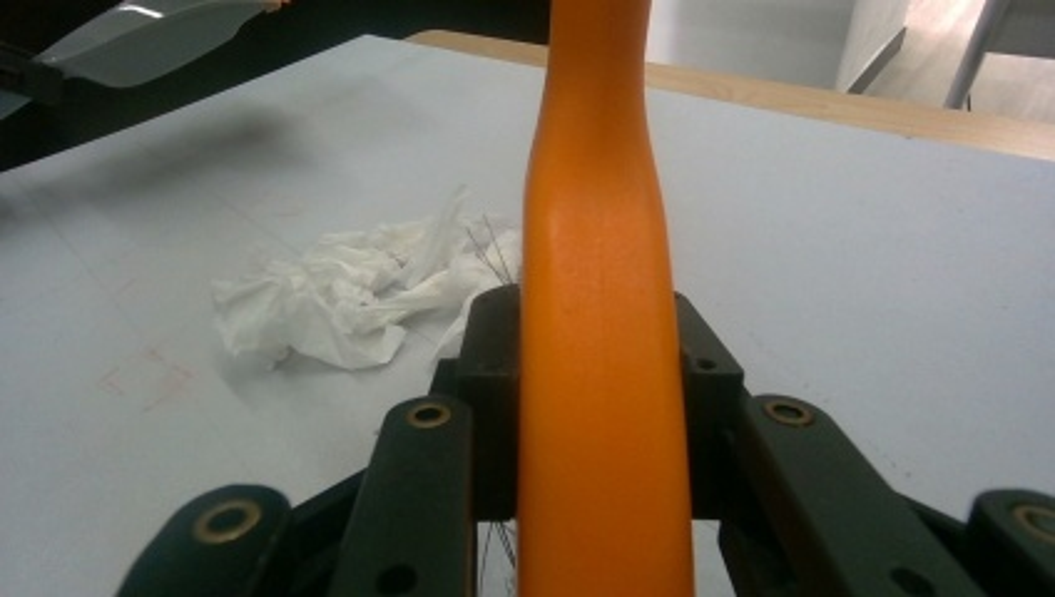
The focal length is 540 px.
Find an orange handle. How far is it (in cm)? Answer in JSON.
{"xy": [603, 498], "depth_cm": 6.8}
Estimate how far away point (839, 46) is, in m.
1.539
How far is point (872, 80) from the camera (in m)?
1.820
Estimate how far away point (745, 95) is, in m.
0.452
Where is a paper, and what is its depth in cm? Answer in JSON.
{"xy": [324, 304], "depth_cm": 24.3}
